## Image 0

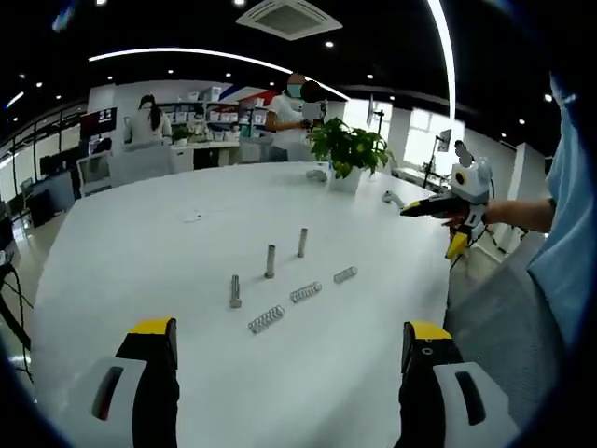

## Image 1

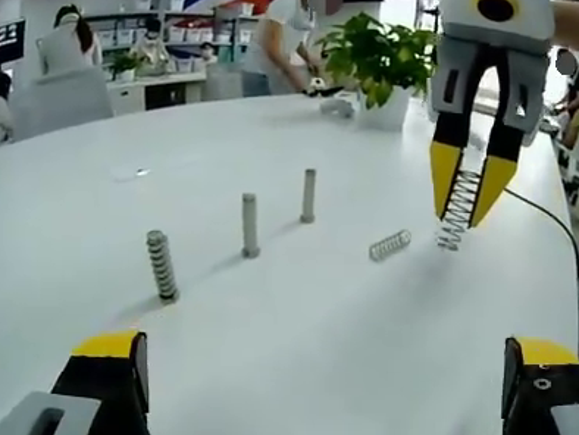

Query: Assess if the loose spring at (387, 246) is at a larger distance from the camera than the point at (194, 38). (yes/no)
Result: no
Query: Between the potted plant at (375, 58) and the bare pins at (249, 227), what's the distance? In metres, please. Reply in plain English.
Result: About 0.648 metres, straight-line.
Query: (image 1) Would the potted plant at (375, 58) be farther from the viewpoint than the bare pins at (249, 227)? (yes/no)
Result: yes
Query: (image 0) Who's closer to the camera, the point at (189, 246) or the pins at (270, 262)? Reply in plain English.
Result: Going with the pins at (270, 262).
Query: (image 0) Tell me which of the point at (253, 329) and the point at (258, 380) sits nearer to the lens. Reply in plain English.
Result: The point at (258, 380).
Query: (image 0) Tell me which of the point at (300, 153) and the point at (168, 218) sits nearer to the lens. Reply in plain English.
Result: The point at (168, 218).
